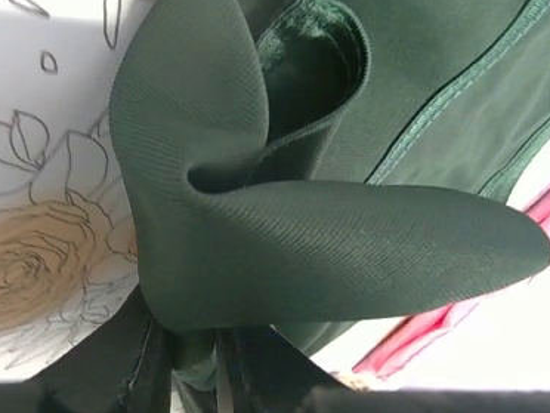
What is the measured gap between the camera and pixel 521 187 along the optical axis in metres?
0.359

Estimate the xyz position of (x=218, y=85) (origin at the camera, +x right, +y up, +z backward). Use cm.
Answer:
(-0.9, 1.9, -9.1)

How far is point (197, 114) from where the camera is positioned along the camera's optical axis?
9.2cm

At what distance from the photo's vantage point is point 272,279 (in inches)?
3.70

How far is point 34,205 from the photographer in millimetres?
99

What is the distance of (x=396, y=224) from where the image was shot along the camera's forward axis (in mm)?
92

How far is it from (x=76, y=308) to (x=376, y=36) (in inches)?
3.59

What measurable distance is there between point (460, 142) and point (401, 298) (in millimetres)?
130

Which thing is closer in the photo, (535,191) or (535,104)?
(535,104)

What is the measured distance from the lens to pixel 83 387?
72mm

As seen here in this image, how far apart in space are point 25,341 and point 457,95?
133 millimetres

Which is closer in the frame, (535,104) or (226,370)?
(226,370)

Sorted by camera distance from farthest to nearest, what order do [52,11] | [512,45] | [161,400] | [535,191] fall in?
[535,191]
[512,45]
[161,400]
[52,11]

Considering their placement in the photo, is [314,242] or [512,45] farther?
[512,45]

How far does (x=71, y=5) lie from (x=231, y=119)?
0.099 feet

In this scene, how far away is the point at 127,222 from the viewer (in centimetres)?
12.2

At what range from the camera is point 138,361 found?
85 mm

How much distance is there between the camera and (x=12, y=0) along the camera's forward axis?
71 mm

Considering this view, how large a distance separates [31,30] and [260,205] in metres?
0.042

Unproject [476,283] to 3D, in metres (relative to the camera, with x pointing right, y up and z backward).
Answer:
(0.031, -0.012, -0.095)

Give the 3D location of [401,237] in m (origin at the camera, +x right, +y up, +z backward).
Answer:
(0.019, -0.005, -0.091)

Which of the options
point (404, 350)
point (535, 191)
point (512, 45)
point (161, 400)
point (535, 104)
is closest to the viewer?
point (161, 400)

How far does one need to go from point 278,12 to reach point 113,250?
0.203 feet
